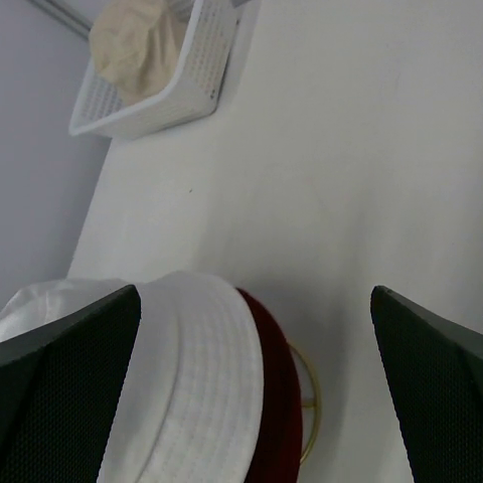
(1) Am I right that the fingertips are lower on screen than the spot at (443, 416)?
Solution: No.
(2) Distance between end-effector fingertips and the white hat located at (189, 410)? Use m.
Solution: roughly 0.126m
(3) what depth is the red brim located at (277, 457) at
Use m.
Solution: It's about 0.254m away.
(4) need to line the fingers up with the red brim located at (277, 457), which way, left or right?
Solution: That's right.
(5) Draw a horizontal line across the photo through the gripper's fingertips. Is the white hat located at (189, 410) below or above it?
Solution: The white hat located at (189, 410) appears below the gripper's fingertips in the photo.
